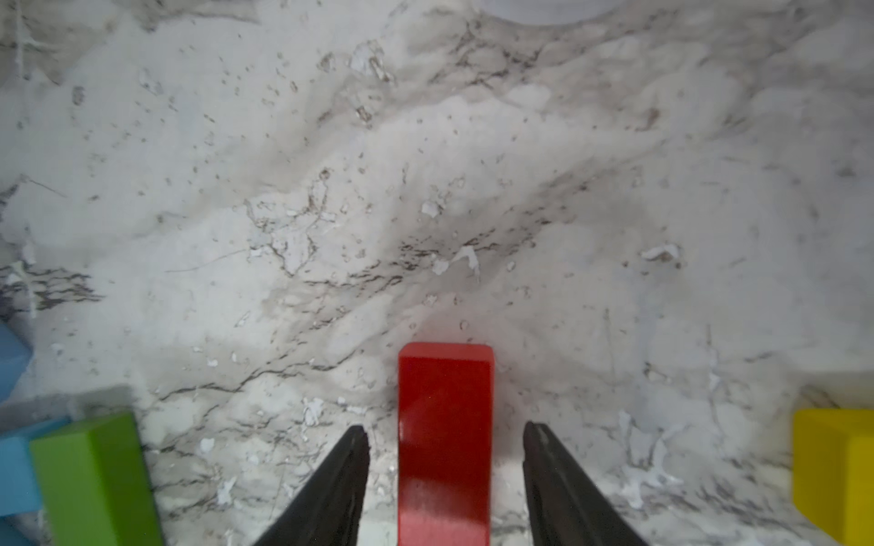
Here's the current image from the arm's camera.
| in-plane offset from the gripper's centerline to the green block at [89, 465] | 12.8 cm to the left, 2.0 cm down |
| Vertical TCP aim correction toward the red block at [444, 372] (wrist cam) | up |
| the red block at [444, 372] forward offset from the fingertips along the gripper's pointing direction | 0.8 cm |
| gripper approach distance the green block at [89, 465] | 0.6 cm |
